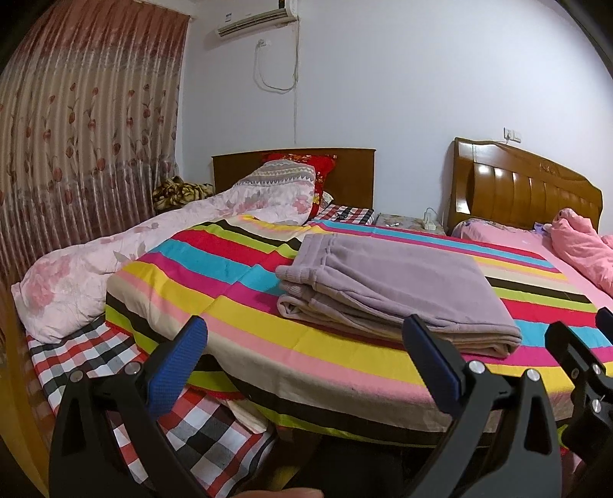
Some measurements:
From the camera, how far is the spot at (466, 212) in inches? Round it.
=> 53
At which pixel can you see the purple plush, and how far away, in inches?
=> no purple plush in view
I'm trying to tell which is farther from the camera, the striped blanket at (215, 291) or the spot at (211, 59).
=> spot at (211, 59)
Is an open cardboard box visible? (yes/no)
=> no
